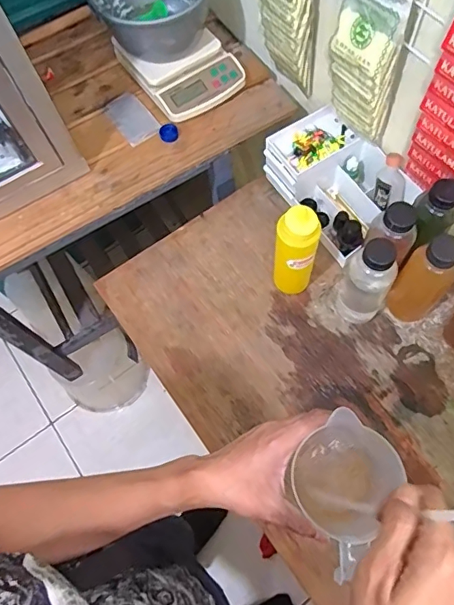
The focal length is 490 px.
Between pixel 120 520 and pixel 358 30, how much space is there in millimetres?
611

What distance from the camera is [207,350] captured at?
766mm

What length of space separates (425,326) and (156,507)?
50.3 centimetres

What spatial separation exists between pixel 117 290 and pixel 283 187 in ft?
1.073

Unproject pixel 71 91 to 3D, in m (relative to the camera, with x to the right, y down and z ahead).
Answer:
(-0.282, -0.386, 0.888)

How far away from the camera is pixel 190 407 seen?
28.99 inches

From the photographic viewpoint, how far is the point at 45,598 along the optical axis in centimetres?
30.1

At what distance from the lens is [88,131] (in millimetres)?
846

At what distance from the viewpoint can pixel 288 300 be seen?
0.787m

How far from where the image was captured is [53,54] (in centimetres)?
92.6

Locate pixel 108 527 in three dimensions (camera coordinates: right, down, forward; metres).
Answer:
(-0.102, 0.196, 0.442)

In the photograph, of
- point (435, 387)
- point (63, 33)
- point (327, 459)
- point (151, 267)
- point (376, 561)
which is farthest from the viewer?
point (63, 33)

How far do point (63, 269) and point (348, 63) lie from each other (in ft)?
2.971

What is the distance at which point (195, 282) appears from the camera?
2.669ft

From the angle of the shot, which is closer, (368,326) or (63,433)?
(368,326)

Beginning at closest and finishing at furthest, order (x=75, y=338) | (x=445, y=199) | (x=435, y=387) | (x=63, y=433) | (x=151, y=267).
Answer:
1. (x=445, y=199)
2. (x=435, y=387)
3. (x=151, y=267)
4. (x=75, y=338)
5. (x=63, y=433)

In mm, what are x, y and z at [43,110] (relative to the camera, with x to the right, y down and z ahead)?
(-258, -271, 688)

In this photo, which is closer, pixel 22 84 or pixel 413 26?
pixel 413 26

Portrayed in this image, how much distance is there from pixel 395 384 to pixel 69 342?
29.95 inches

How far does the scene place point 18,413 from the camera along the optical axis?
1.473 metres

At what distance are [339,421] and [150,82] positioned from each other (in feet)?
2.105

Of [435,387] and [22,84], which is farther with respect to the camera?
[435,387]

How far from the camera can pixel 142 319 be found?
2.596ft
